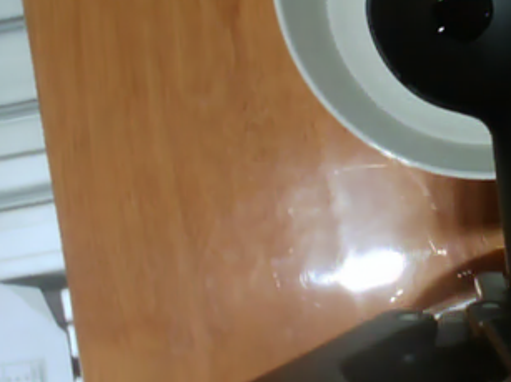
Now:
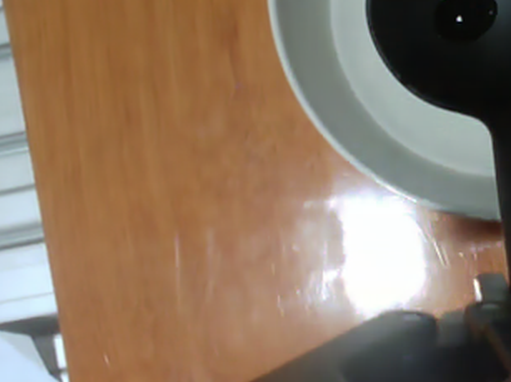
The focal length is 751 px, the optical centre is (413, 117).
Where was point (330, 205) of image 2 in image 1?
[322, 172]
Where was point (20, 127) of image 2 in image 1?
[32, 95]
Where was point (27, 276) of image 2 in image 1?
[35, 234]
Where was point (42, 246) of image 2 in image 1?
[51, 206]
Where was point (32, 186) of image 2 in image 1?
[42, 150]
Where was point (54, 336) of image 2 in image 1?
[61, 290]
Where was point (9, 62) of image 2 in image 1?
[21, 34]
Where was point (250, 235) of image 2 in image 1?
[248, 198]
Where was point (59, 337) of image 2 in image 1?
[66, 292]
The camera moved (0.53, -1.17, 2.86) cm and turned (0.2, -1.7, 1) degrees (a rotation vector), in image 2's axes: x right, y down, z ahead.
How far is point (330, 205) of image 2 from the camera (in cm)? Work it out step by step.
In image 1: (322, 172)
Lens distortion: small
Without the rotation = (322, 172) rotated by (-0.2, 1.7, -1) degrees = (346, 176)
Parallax in y = 176 - 205 = -29 px
Pixels from centre = 176 - 117 = 59 px
Depth = (focal length × move down - pixels from centre × move ahead) / parallax = (751 × (-1.17) - 59 × 2.86) / (-29) = (-878.67 - 168.74) / (-29) = -1047.41 / (-29) = 36.1 cm
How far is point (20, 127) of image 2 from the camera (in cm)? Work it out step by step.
In image 1: (32, 95)
Lens distortion: small
Without the rotation = (32, 95) rotated by (-0.2, 1.7, -1) degrees = (59, 104)
Parallax in x = 59 - 20 = 39 px
Pixels from centre = 59 - 413 = -354 px
Depth = (focal length × move right - pixels from centre × move ahead) / parallax = (751 × 0.53 - (-354) × 2.86) / 39 = (398.03 - (-1012.44)) / 39 = 1410.47 / 39 = 36.2 cm
